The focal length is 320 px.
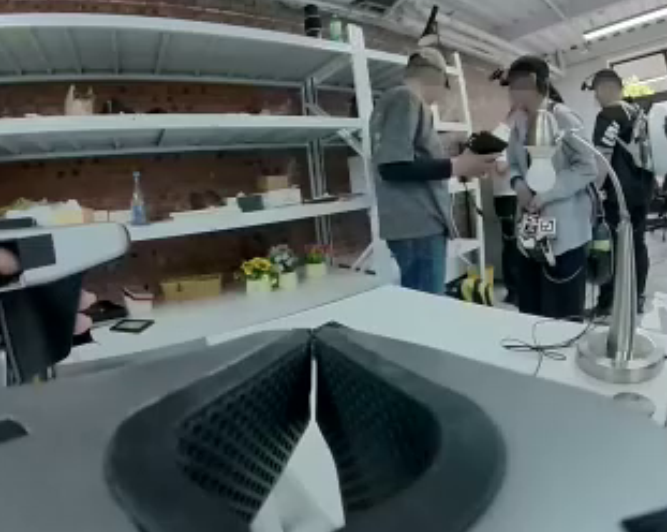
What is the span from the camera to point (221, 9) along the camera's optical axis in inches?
63.76

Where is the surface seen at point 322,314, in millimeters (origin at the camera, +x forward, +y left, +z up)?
(957, 30, -138)

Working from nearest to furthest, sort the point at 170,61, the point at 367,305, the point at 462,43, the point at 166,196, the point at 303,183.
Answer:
the point at 367,305, the point at 170,61, the point at 166,196, the point at 303,183, the point at 462,43

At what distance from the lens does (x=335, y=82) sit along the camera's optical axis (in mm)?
2036

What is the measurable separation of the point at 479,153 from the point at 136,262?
176.7 centimetres

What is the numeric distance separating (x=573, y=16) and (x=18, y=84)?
4934 mm

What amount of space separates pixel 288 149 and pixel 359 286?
3.343 ft

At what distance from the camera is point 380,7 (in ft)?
6.88

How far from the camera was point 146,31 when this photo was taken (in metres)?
0.96

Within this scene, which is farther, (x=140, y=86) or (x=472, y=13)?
(x=472, y=13)

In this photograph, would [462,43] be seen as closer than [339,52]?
No

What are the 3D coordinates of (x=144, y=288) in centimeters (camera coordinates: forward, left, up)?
(170.5, 104.0, -16.8)

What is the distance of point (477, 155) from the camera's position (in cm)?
111.0

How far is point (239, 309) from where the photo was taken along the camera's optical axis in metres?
1.46

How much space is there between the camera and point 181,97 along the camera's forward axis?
1611mm

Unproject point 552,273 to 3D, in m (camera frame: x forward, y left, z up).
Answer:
(1.408, -1.013, -0.083)

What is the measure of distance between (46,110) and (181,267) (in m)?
1.16

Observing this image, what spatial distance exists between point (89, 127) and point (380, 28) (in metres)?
2.52

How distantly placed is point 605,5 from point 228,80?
12.798 feet

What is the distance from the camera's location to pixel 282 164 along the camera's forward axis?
6.662ft

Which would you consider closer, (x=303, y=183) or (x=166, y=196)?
(x=166, y=196)

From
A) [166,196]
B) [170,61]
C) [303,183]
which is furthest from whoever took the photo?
[303,183]

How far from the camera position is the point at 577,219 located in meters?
1.26
